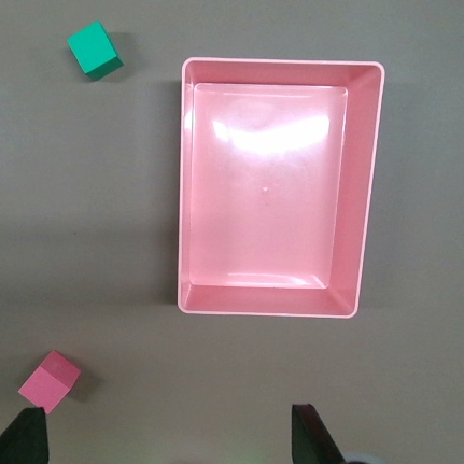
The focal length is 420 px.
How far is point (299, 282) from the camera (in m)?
0.651
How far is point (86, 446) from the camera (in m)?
0.736
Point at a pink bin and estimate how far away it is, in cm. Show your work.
Position in the image: (279, 134)
Edges: (277, 314), (283, 60)
Size in the image = √((283 - 277)² + (314 - 60)²) = 254 px
Real size ≈ 32.7 cm
Distance from the camera = focal length × real size / size in the image = 420 × 32.7 / 254 = 54.1 cm
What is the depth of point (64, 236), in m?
0.647
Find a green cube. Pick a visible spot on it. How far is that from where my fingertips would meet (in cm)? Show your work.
Where the fingertips would meet: at (169, 411), depth ≈ 16.4 cm
Green cube: at (93, 48), depth ≈ 53.6 cm
Ahead = object depth - fingertip depth = 53.6 - 16.4 = 37.2 cm
Right of the fingertips ≈ -12.4 cm
Down from the fingertips ≈ -33.3 cm
Straight-line distance = √(ahead² + right² + down²) = √(37.2² + (-12.4)² + (-33.3)²) = 51.4 cm
